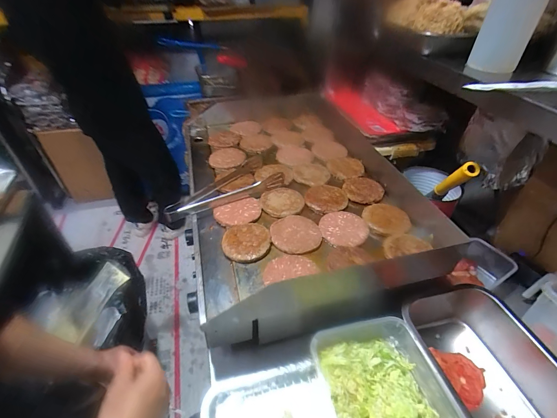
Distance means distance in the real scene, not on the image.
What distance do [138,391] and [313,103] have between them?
0.853 meters

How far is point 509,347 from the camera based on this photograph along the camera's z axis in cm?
54.5

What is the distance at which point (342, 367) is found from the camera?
0.497 m

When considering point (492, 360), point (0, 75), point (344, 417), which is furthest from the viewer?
point (0, 75)

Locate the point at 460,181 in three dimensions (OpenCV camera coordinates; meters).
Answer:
(0.355, -0.053, 0.570)

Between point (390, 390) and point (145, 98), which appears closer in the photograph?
point (390, 390)

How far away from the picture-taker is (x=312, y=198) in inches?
27.03

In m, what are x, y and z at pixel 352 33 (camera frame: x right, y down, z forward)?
(0.188, -0.445, 0.741)

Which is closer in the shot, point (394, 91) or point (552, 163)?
point (552, 163)

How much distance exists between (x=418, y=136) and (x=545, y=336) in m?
0.514

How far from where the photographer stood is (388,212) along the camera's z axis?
2.135ft

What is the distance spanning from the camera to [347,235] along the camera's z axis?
597 millimetres

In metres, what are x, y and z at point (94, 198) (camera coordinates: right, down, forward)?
(-1.135, -0.064, 1.803)

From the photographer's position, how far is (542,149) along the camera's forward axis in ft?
1.903

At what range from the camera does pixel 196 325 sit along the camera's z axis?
134.9 centimetres

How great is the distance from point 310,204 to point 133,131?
3.618ft

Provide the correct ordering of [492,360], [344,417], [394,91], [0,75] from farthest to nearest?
[0,75] > [394,91] > [492,360] > [344,417]

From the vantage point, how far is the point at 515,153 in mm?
600

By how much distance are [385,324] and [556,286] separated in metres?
0.346

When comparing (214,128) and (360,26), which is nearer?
(360,26)

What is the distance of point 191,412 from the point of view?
3.586 ft

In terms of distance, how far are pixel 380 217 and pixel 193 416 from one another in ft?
3.363

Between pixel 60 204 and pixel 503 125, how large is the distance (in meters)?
2.138
